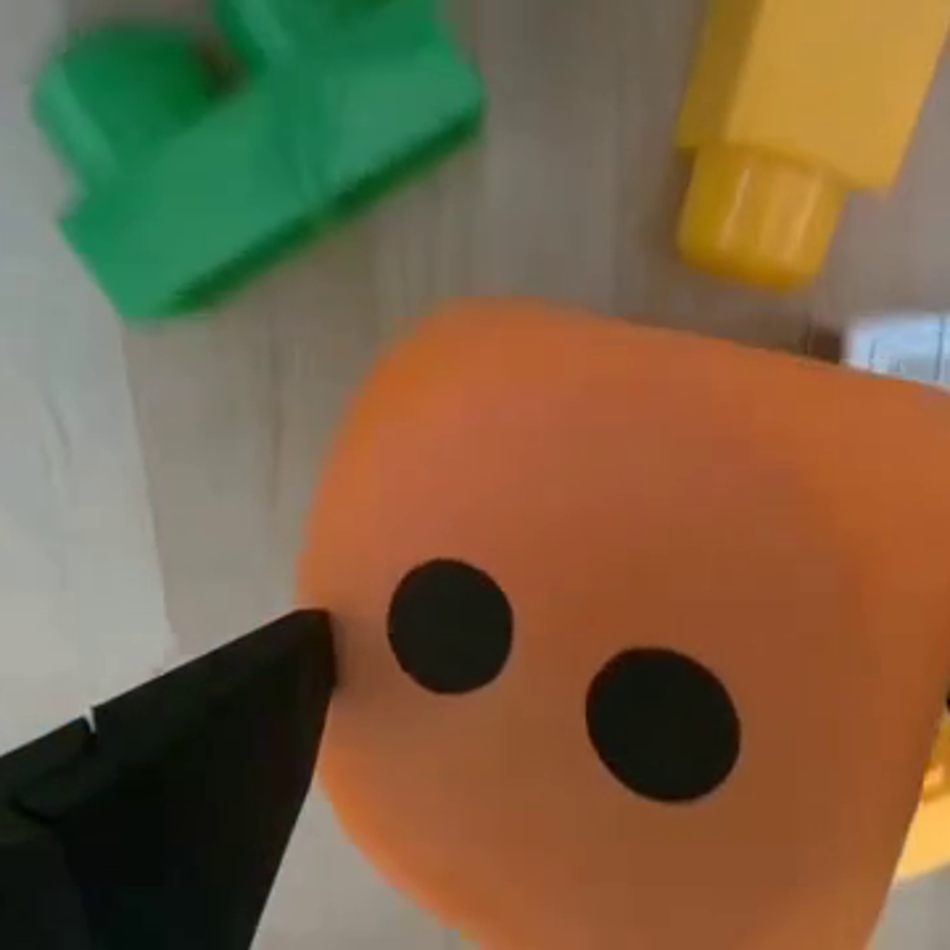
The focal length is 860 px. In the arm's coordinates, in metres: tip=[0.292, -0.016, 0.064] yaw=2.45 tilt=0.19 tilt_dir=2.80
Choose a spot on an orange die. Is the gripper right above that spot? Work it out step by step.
Orange die: at (663, 621)
Where the gripper would land: (629, 632)
Error right in the image ≈ 0.000 m
Error up in the image ≈ 0.010 m
Image right, in the arm's axes = (cos(yaw), sin(yaw)) = (cos(2.45), sin(2.45)) = (-0.770, 0.638)
Image up, in the arm's axes = (-sin(yaw), cos(yaw)) = (-0.638, -0.770)
Move = error right × image right + error up × image up = 0.000 × (-0.770, 0.638) + 0.010 × (-0.638, -0.770) = (-0.006, -0.008) m
Target = tip + move = (0.292, -0.016) + (-0.006, -0.008) = (0.286, -0.024) m
Length of the move = √((-0.006)² + (-0.008)²) = 0.010 m
Lined up (within 0.02 m)? 0.010 < 0.02, so yes
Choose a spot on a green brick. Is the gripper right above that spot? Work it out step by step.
Green brick: at (259, 146)
Where the gripper would land: (629, 632)
Error right in the image ≈ -0.045 m
Error up in the image ≈ 0.062 m
Image right, in the arm's axes = (cos(yaw), sin(yaw)) = (cos(2.45), sin(2.45)) = (-0.770, 0.638)
Image up, in the arm's axes = (-sin(yaw), cos(yaw)) = (-0.638, -0.770)
Move = error right × image right + error up × image up = -0.045 × (-0.770, 0.638) + 0.062 × (-0.638, -0.770) = (-0.005, -0.076) m
Target = tip + move = (0.292, -0.016) + (-0.005, -0.076) = (0.287, -0.092) m
Length of the move = √((-0.005)² + (-0.076)²) = 0.076 m
Lined up (within 0.02 m)? 0.076 ≥ 0.02, so no
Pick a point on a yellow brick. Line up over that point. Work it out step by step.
Yellow brick: at (808, 120)
Where the gripper would land: (629, 632)
Error right in the image ≈ 0.036 m
Error up in the image ≈ 0.066 m
Image right, in the arm's axes = (cos(yaw), sin(yaw)) = (cos(2.45), sin(2.45)) = (-0.770, 0.638)
Image up, in the arm's axes = (-sin(yaw), cos(yaw)) = (-0.638, -0.770)
Move = error right × image right + error up × image up = 0.036 × (-0.770, 0.638) + 0.066 × (-0.638, -0.770) = (-0.070, -0.028) m
Target = tip + move = (0.292, -0.016) + (-0.070, -0.028) = (0.222, -0.044) m
Length of the move = √((-0.070)² + (-0.028)²) = 0.075 m
Lined up to begin with (within 0.02 m)? 0.075 ≥ 0.02, so no
